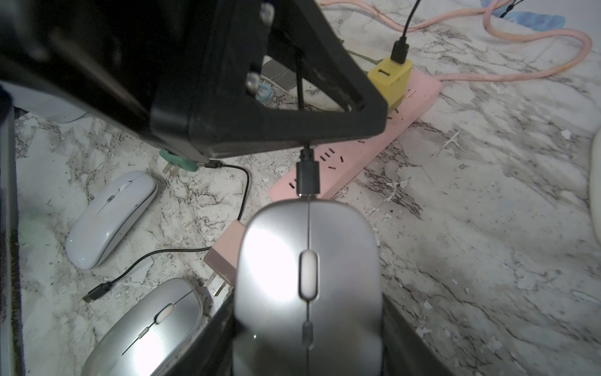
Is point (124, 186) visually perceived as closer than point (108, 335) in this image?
No

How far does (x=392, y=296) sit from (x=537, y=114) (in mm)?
259

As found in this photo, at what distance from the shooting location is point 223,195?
24.7 centimetres

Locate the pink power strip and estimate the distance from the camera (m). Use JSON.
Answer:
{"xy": [374, 146], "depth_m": 0.215}

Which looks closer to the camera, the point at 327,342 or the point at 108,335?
the point at 327,342

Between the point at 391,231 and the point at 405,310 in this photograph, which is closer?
the point at 405,310

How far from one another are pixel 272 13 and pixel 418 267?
0.205 m

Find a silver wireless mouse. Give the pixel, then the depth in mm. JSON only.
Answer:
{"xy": [308, 277], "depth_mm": 75}

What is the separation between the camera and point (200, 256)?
0.219 metres

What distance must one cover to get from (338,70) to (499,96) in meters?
0.292

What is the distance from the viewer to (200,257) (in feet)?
0.718

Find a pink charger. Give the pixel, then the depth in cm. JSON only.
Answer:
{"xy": [224, 257], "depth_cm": 18.8}

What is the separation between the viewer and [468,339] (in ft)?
0.535

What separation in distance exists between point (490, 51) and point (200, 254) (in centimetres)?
44.4

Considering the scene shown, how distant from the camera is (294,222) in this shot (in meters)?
0.080

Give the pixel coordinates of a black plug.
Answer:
[307, 177]

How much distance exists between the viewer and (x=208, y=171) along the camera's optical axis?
0.265 metres

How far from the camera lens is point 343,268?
0.076 metres

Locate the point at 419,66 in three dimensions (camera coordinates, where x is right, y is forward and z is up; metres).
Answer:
(0.165, 0.295, 0.158)

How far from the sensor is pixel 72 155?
0.312 metres

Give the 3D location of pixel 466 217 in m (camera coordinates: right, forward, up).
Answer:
(0.158, 0.202, -0.027)

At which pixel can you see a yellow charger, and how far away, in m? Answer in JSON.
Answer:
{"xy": [390, 77], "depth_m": 0.190}
